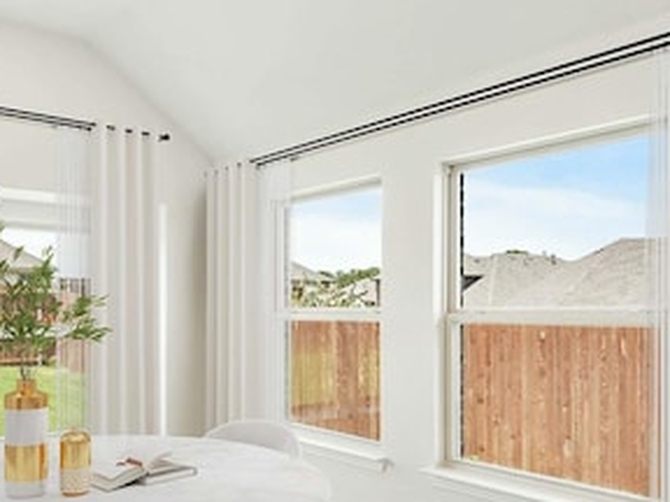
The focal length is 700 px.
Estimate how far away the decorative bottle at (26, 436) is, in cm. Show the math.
Edges: (27, 374), (24, 498)
Actual size ≈ 33.3 cm
Size in the image = √((27 − 24)² + (498 − 374)²) = 124 px
Depth = focal length × actual size ÷ size in the image = 700 × 33.3 ÷ 124 = 188.0 cm
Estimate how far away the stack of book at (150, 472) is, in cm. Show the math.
Edges: (91, 487), (194, 466)
Actual size ≈ 31.5 cm
Size in the image = √((194 − 91)² + (487 − 466)²) = 105 px
Depth = focal length × actual size ÷ size in the image = 700 × 31.5 ÷ 105 = 210.0 cm
